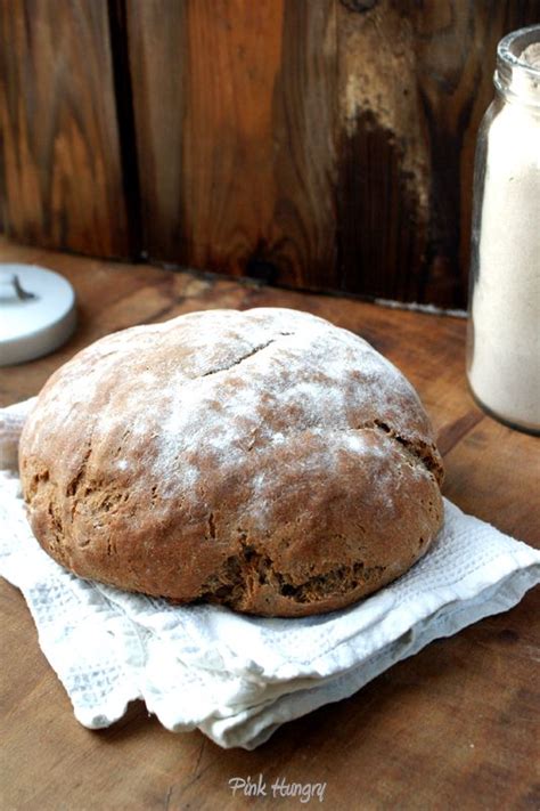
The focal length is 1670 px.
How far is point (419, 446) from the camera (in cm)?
89.4
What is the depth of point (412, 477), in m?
0.869
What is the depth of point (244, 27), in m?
1.125
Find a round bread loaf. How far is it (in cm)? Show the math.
Pixel: (235, 462)
Endpoints: (19, 448), (440, 476)
Apparent size = sqrt((440 - 19)^2 + (476 - 448)^2) = 422 px
Real size: about 21.5 cm
Distance = focal length * real size / apparent size = 1670 * 21.5 / 422 = 85.1 cm
